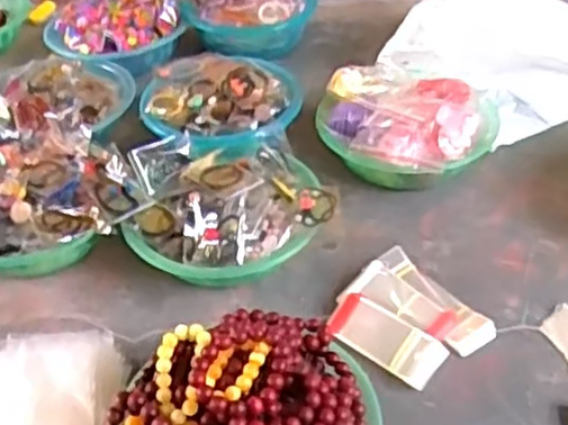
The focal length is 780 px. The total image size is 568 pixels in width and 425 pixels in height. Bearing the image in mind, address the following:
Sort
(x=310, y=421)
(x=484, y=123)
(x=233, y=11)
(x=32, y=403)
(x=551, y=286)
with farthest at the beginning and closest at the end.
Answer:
(x=233, y=11) > (x=484, y=123) > (x=551, y=286) > (x=32, y=403) > (x=310, y=421)

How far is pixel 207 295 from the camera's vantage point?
92.1 cm

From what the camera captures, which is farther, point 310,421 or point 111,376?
point 111,376

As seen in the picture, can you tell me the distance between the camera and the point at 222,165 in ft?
3.17

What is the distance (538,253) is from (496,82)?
0.34 meters

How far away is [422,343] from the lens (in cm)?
80.8

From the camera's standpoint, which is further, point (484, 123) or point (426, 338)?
point (484, 123)

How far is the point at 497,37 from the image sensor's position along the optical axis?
1.23m

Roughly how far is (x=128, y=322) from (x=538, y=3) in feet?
2.74

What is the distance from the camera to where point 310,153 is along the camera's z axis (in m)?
1.13

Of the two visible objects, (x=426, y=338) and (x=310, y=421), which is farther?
(x=426, y=338)

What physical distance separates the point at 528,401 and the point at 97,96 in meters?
0.71

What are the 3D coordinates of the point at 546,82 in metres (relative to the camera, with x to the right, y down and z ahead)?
(0.400, -0.198, 1.202)

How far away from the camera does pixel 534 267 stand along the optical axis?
94.6 centimetres

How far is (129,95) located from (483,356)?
0.65 m

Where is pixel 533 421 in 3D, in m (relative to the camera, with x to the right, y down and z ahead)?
(0.249, 0.208, 0.783)

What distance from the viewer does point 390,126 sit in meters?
1.02

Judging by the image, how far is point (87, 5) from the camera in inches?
51.46

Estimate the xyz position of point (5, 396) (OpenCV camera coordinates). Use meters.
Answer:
(-0.281, 0.185, 0.780)

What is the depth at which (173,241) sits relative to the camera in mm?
918

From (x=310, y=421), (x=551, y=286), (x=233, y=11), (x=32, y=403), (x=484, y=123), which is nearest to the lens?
(x=310, y=421)

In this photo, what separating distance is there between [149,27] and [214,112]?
30.6 cm

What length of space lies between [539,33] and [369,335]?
64.4cm
